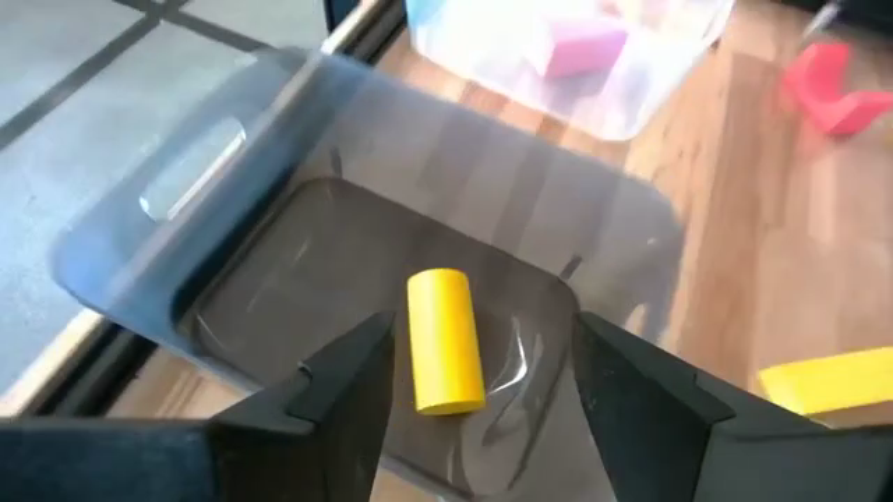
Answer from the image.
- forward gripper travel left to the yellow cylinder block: 74 millimeters.
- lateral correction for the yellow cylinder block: Left.
